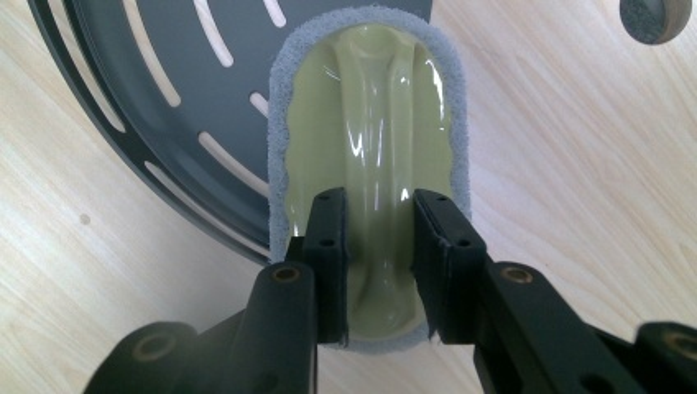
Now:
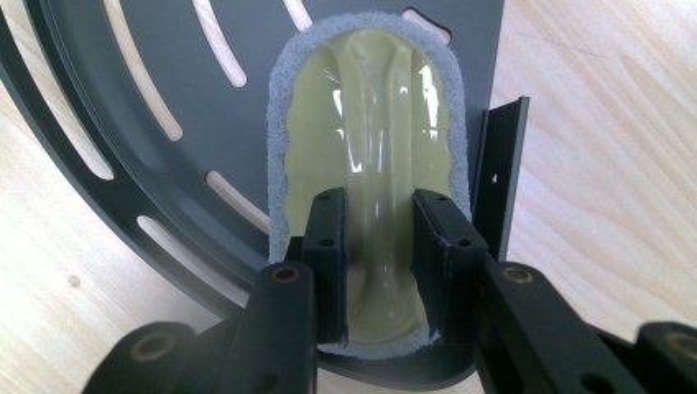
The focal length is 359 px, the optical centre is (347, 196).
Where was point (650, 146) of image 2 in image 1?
[538, 126]
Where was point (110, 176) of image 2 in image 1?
[123, 129]
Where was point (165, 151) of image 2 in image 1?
[166, 115]
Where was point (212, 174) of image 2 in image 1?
[204, 135]
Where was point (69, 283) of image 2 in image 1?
[80, 220]
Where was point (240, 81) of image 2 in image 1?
[228, 62]
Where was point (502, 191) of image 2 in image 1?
hidden
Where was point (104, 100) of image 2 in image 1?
[117, 72]
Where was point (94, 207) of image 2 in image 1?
[115, 148]
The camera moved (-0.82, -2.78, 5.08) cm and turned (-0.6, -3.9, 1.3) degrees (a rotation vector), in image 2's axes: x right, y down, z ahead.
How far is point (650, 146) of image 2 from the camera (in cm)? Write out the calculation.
Same point in image 1: (538, 126)
Lens distortion: small
Corrected for the turn = (538, 126) rotated by (0.6, 3.9, -1.3) degrees = (569, 114)
Parallax in x = 569 − 650 = -81 px
Pixels from centre = 569 − 347 = 222 px
Depth = (focal length × move right − pixels from centre × move ahead) ÷ parallax = (359 × (-0.82) − 222 × 5.08) ÷ (-81) = (-294.38 − 1127.76) ÷ (-81) = -1422.14 ÷ (-81) = 17.6 cm
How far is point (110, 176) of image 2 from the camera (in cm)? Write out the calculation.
Same point in image 1: (123, 129)
Lens distortion: small
Corrected for the turn = (123, 129) rotated by (0.6, 3.9, -1.3) degrees = (154, 132)
Parallax in x = 154 − 110 = 44 px
Pixels from centre = 154 − 347 = -193 px
Depth = (focal length × move right − pixels from centre × move ahead) ÷ parallax = (359 × (-0.82) − (-193) × 5.08) ÷ 44 = (-294.38 − (-980.44)) ÷ 44 = 686.06 ÷ 44 = 15.6 cm
